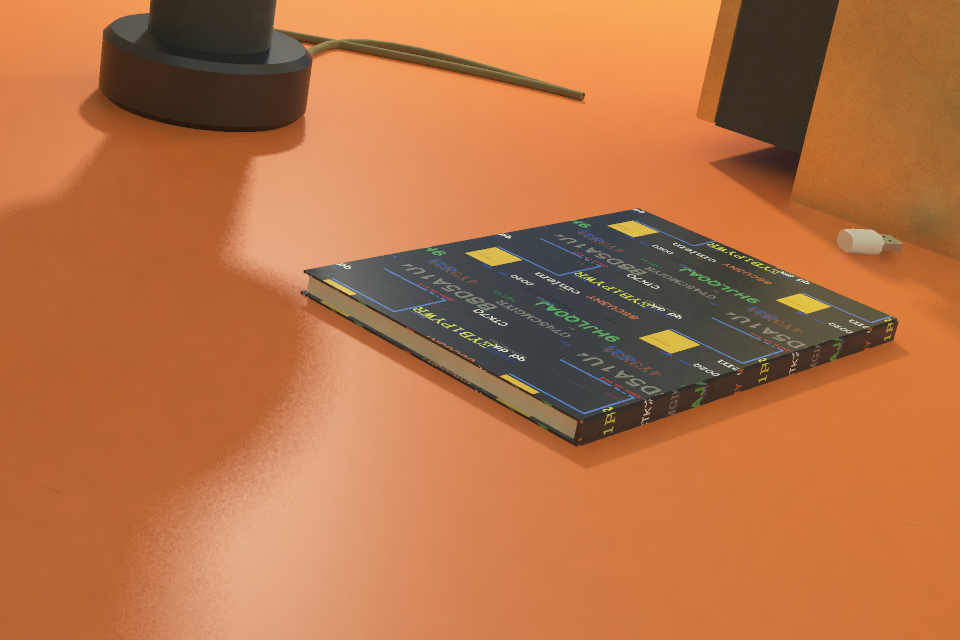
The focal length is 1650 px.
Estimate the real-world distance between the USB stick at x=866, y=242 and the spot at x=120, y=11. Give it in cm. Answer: 49.1 cm
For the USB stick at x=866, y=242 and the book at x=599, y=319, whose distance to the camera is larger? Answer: The USB stick
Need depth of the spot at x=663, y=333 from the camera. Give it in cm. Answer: 64.1 cm
